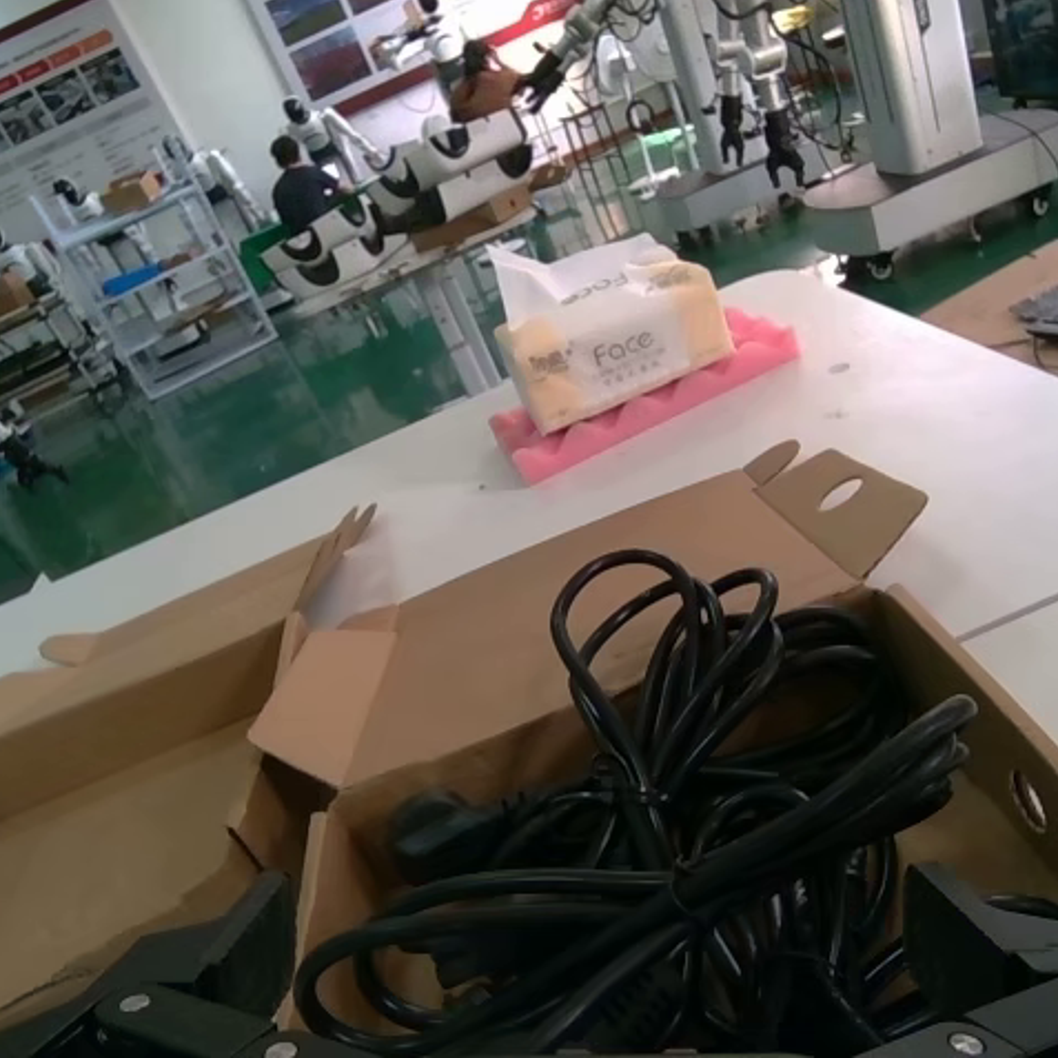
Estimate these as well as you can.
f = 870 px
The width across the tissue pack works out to 92 mm.
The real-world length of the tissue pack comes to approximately 160 mm.
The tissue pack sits 623 mm from the camera.
